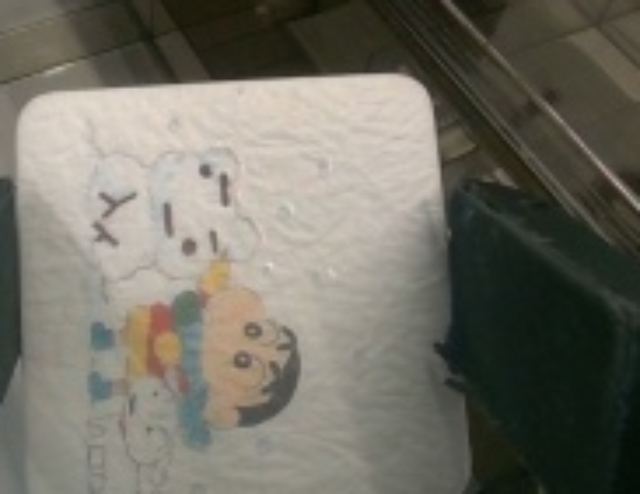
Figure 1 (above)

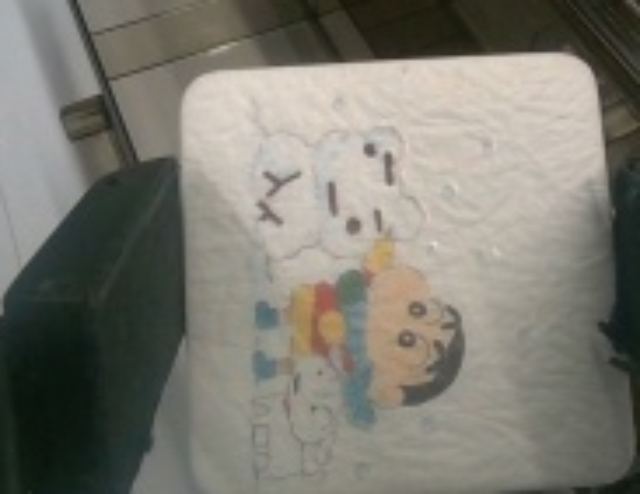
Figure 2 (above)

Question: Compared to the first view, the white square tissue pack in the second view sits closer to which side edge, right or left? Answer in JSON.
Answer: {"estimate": "right"}

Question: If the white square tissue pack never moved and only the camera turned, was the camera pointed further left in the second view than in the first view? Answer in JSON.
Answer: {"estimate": "yes"}

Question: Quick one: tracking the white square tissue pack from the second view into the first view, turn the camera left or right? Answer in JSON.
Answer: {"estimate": "left"}

